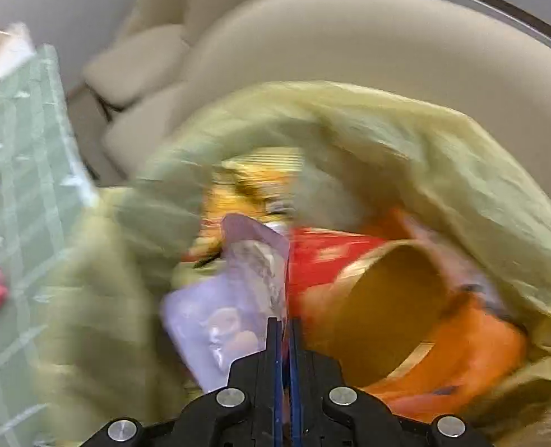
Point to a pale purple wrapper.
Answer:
(225,310)

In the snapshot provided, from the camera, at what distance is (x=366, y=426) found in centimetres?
6.4

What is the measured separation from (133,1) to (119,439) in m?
2.307

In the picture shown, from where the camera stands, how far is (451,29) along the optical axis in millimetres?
143

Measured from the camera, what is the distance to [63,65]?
1671mm

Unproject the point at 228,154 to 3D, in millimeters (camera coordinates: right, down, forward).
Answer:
(-24, -36, 176)

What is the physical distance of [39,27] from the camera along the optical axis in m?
1.403

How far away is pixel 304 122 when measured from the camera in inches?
7.09

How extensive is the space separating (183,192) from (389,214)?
0.115 meters

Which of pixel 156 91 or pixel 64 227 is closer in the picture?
pixel 64 227

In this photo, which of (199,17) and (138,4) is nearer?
(199,17)

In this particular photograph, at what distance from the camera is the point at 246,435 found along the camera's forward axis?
6.6 cm

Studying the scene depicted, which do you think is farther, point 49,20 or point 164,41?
point 49,20

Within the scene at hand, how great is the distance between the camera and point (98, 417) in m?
0.087

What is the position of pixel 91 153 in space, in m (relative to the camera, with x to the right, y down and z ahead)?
(-0.878, -0.345, 1.467)

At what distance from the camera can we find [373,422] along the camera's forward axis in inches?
2.55

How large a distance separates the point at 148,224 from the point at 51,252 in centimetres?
13.8

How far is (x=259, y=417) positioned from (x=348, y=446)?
0.072 ft
